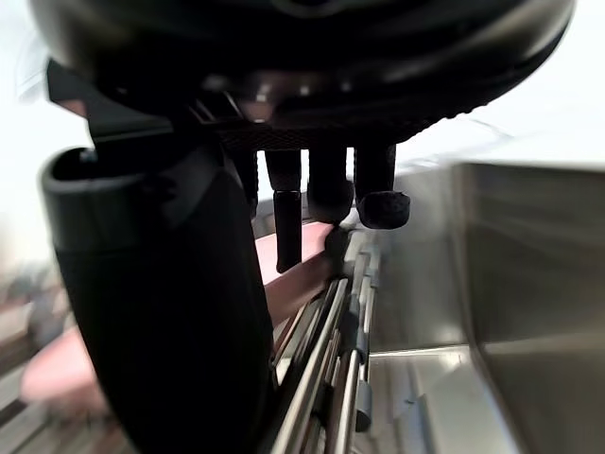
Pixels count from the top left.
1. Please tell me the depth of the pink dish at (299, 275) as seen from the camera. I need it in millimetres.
119
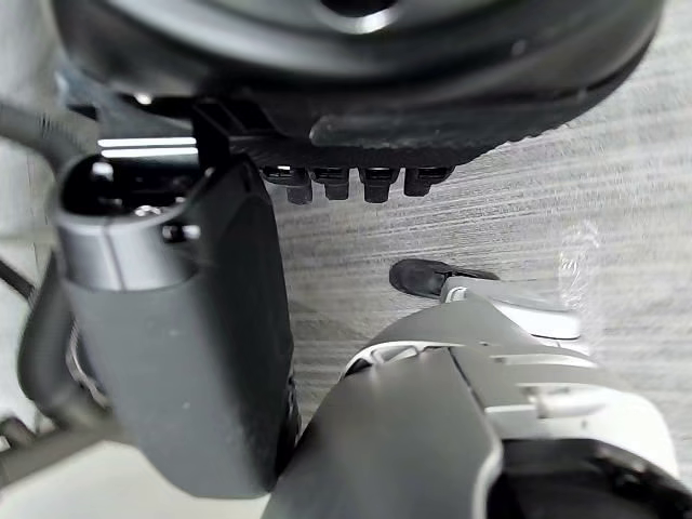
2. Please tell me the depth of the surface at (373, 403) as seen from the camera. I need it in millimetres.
77
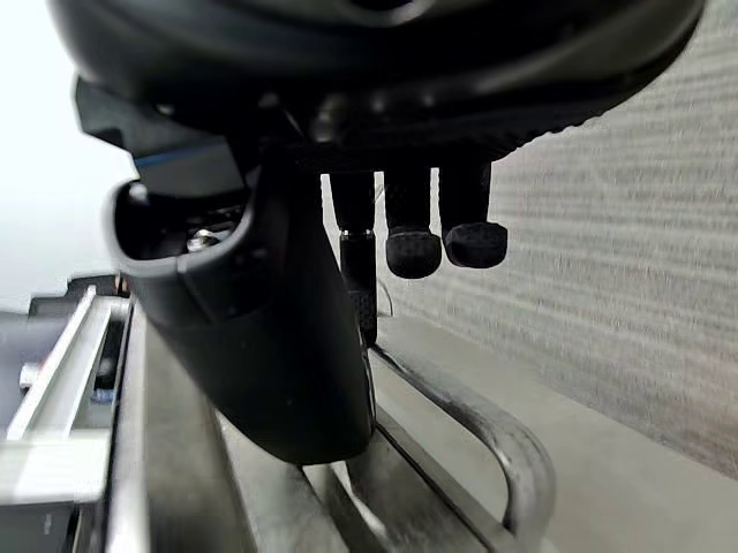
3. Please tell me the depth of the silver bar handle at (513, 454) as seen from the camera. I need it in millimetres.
135
